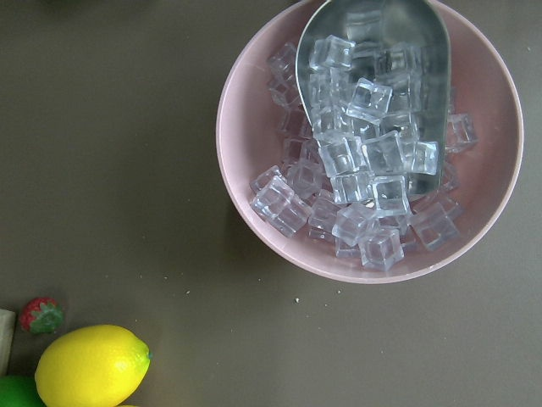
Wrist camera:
- pixel (128, 198) depth estimate (inches): 14.5
- distance the pink ice bowl located at (254, 93) to pixel (189, 180) (inches): 4.3
- depth of the pink ice bowl located at (254, 93) (inches): 11.9
- depth reading for pixel (527, 136) (inches): 13.6
- point-to-point distance pixel (527, 136)–pixel (227, 62) (inches): 11.0
